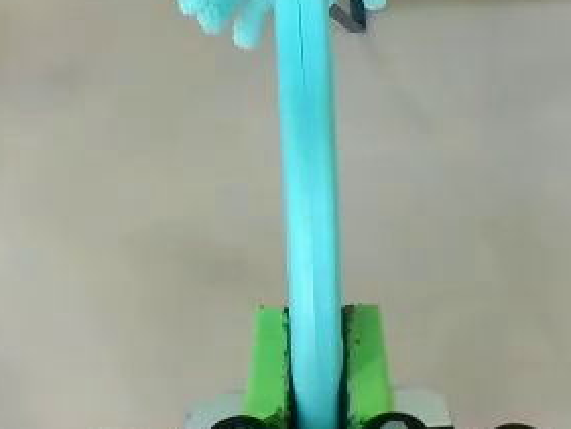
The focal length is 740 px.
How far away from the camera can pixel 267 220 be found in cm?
58.8

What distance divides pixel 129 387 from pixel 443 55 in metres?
0.40

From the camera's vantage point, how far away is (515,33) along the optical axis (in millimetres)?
506

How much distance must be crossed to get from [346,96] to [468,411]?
26.0 centimetres

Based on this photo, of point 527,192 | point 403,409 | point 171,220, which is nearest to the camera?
point 403,409

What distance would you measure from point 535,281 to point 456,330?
7.0 cm

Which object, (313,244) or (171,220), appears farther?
(171,220)

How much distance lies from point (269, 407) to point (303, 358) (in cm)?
1.3

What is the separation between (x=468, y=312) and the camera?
21.32 inches

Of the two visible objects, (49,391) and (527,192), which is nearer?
(527,192)

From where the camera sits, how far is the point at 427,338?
0.56 m

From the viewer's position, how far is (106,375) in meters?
0.66

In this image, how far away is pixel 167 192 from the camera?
0.62 metres

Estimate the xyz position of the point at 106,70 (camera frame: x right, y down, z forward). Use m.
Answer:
(-0.156, -0.124, 0.624)

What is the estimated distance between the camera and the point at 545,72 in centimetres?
50.2

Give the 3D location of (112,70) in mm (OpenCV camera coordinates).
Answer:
(-150, -124, 622)

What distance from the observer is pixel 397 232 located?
0.55 m

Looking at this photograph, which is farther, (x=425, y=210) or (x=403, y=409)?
(x=425, y=210)

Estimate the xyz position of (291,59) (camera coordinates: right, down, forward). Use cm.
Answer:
(0.1, -2.7, 13.0)

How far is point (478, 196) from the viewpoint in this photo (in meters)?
0.53

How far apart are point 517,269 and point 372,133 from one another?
148 millimetres

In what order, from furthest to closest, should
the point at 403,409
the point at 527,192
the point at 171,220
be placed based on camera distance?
the point at 171,220
the point at 527,192
the point at 403,409

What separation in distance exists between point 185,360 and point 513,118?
13.21 inches
